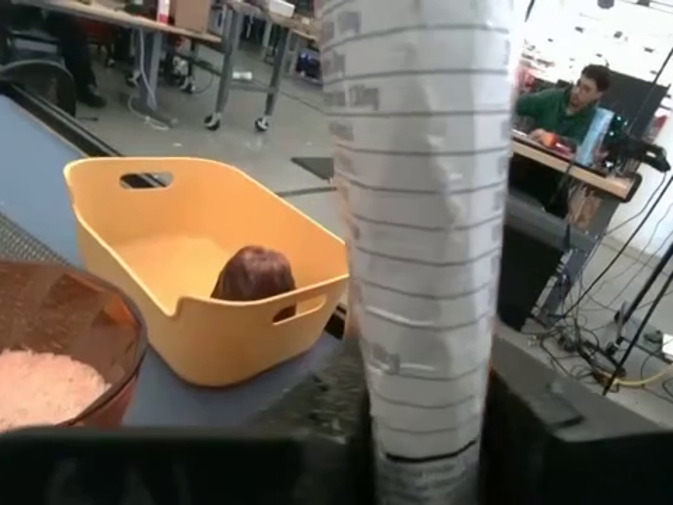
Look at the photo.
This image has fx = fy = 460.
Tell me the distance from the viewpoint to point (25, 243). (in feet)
approximately 1.2 ft
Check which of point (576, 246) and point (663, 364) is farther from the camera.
point (663, 364)
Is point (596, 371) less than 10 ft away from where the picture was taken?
yes
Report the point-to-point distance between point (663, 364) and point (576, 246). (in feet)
approximately 3.2 ft
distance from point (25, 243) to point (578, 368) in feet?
approximately 7.6 ft
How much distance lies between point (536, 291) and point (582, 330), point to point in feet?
approximately 1.9 ft
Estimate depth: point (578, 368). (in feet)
approximately 6.9 ft
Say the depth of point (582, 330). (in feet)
approximately 7.8 ft
